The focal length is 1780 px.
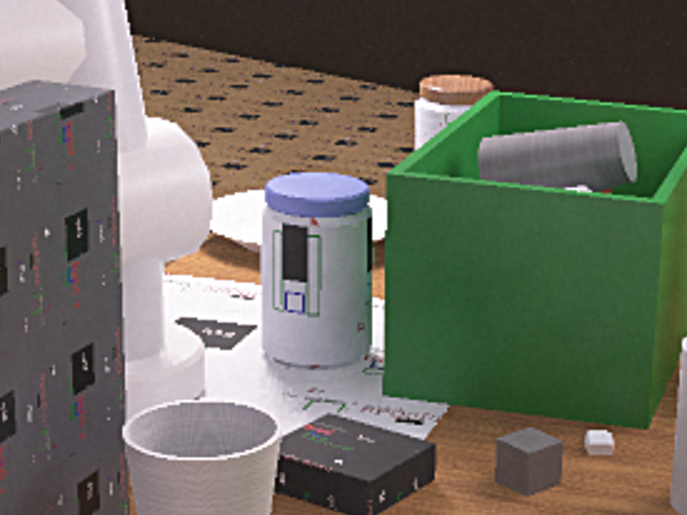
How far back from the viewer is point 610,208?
1231mm

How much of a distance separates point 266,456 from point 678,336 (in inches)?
19.29

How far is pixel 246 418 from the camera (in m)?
1.054

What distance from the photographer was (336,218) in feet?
4.413

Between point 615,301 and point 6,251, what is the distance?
1.518 ft

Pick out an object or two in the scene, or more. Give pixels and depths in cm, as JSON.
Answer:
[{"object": "jar", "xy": [316, 271], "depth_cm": 135.0}, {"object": "cube", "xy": [528, 461], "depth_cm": 115.6}]

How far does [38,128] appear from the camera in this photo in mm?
979

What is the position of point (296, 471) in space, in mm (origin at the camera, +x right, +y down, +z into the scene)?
(-30, 137, 1154)

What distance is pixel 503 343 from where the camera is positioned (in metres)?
1.286

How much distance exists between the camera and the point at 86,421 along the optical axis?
1062 mm

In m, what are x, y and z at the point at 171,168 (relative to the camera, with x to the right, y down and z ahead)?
(-0.118, -0.061, 1.277)

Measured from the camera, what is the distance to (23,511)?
101.2 cm

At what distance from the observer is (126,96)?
1.265 meters
